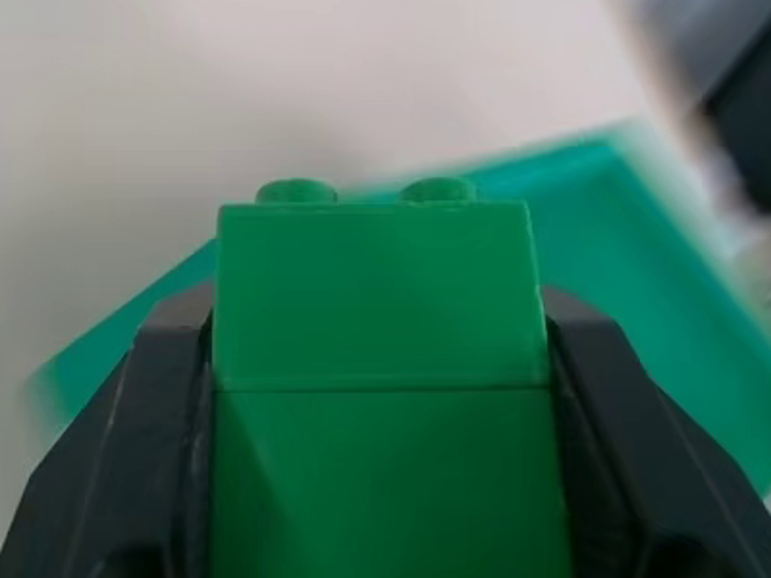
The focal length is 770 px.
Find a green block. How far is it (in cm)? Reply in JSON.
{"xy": [380, 401], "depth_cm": 7.1}
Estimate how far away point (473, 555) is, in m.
0.068
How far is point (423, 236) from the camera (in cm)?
7.6
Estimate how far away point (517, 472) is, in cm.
6.9
